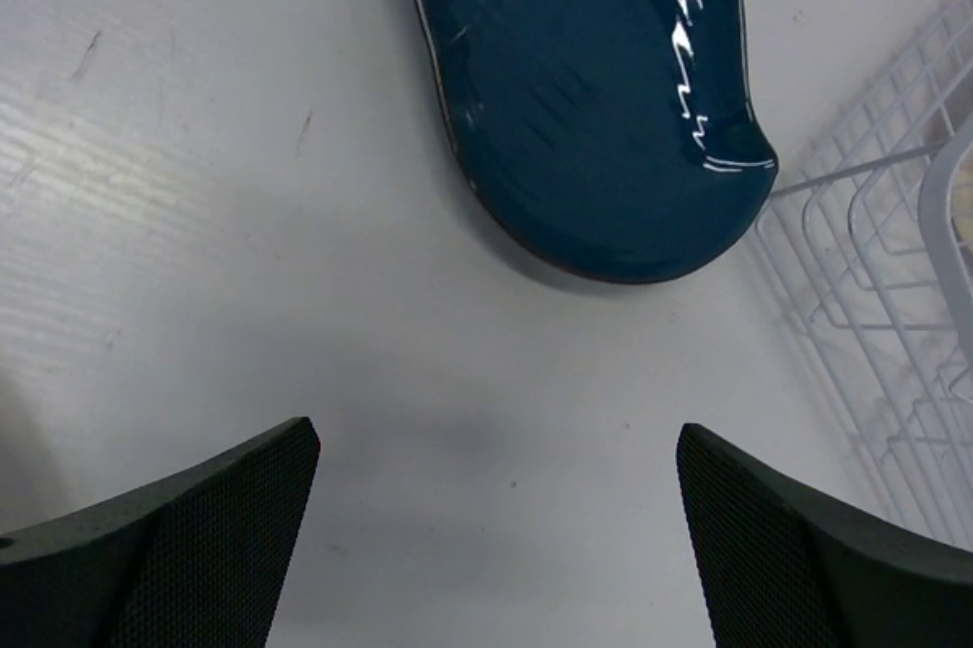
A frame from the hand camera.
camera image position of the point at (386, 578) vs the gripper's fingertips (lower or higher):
lower
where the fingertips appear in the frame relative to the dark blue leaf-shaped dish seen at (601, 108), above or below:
below
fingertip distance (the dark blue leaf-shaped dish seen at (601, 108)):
17 centimeters
